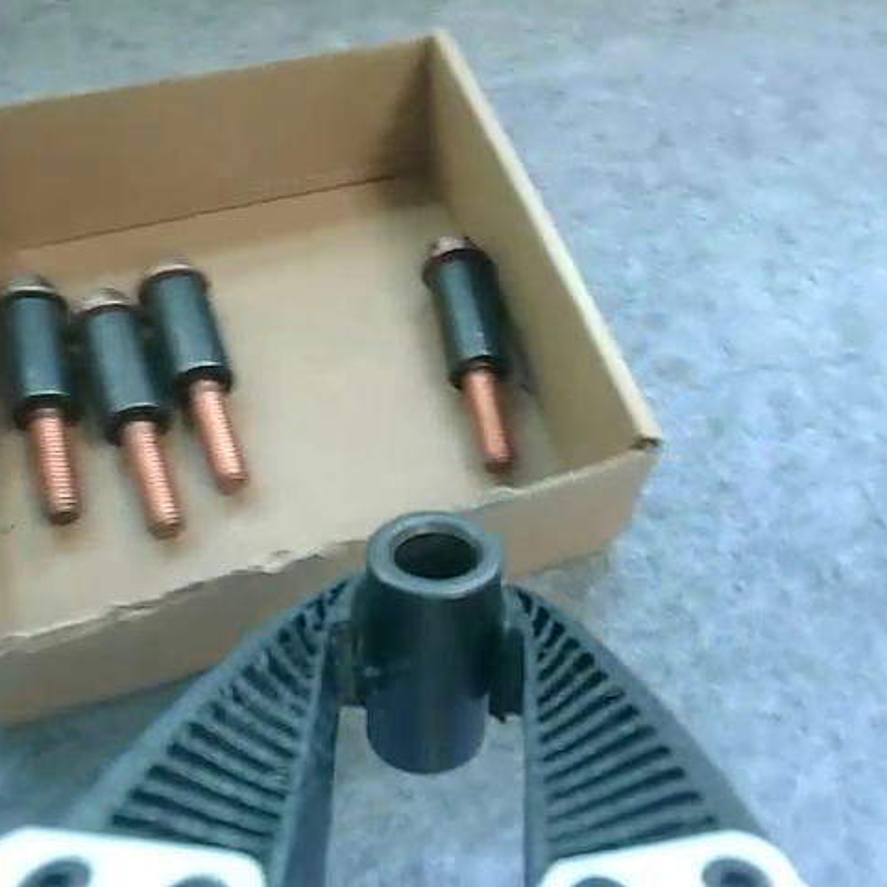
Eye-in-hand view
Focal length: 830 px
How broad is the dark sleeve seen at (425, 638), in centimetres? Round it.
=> Roughly 2 cm.
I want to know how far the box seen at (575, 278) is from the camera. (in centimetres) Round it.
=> Roughly 19 cm.
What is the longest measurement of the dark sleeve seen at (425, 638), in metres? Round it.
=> Roughly 0.04 m.
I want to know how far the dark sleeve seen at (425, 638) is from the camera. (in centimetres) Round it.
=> Roughly 11 cm.
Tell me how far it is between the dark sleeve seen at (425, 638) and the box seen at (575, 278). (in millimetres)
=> Roughly 108 mm.
